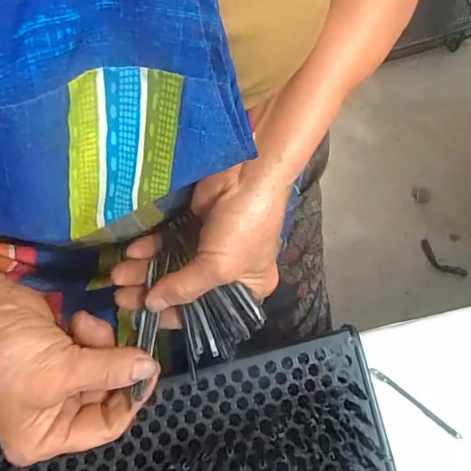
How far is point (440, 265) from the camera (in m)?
0.96
